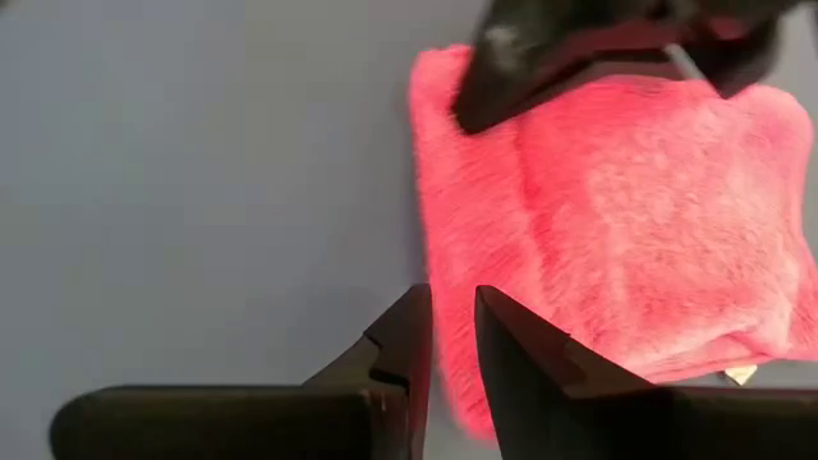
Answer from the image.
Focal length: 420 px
How far ahead of your fingertips is the bright pink terry towel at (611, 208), counting only the way the gripper faces, in mm? Just the number. 76
which way to nudge the arm for the bright pink terry towel, left or right right
Quick one: in the hand's frame, is the bright pink terry towel up or down from the tool line, and how far, in mm? up: 2
